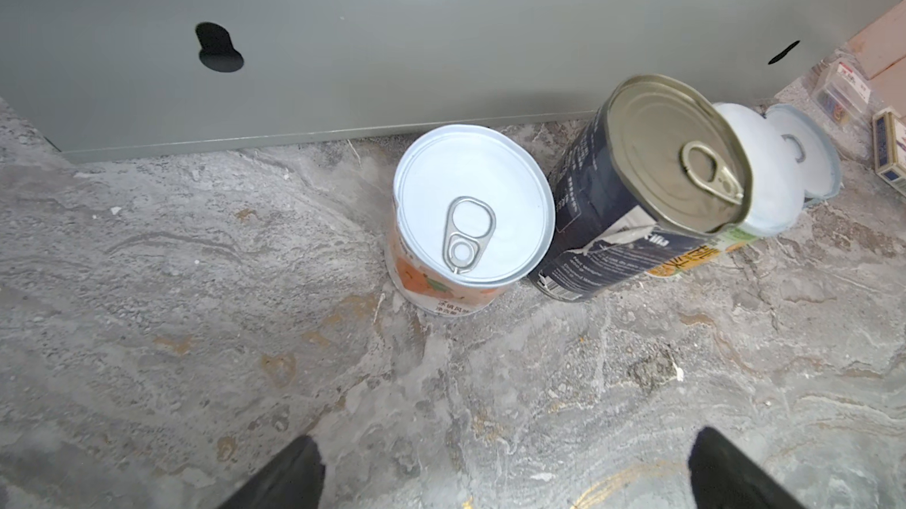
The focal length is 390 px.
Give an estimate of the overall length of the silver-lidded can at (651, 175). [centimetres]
It's about 9 centimetres long.
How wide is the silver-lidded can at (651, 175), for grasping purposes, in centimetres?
Somewhere near 6 centimetres.
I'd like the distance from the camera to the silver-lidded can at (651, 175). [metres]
Depth: 0.15 metres.
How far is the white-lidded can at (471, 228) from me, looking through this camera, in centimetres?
It's about 17 centimetres away.
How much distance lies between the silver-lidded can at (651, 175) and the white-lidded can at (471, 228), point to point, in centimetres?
It comes to 8 centimetres.
